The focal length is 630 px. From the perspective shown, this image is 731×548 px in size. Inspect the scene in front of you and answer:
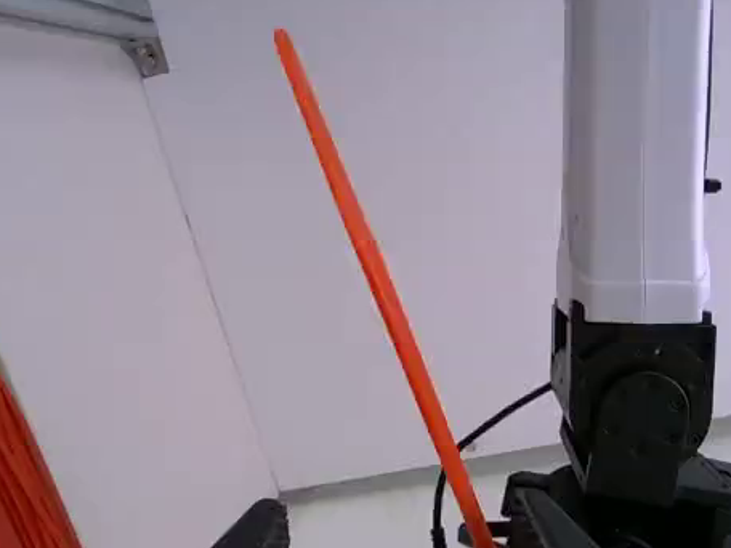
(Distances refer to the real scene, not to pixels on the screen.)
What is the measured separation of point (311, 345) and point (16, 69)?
475mm

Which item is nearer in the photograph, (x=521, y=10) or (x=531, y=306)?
(x=521, y=10)

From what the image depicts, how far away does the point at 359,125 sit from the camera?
791 millimetres

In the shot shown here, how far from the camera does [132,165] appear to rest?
0.738 metres

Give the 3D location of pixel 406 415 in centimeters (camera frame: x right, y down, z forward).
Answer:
(5.9, 20.5, 89.7)

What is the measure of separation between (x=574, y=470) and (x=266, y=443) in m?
0.707

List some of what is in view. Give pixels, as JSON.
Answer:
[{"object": "tie", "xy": [380, 290]}]

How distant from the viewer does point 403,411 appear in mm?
896

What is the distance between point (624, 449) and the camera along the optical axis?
0.257 m

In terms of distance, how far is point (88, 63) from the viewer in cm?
69.4

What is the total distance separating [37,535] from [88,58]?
0.485 m

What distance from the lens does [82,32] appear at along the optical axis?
2.186 feet

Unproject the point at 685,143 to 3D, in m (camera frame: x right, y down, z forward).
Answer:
(0.126, -0.051, 0.242)

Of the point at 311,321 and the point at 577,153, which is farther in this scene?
the point at 311,321

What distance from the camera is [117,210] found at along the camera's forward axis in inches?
27.03

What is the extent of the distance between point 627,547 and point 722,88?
653 mm

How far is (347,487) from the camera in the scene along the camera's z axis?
94.0 cm

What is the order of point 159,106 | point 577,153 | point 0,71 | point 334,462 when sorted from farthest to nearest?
point 334,462
point 159,106
point 0,71
point 577,153
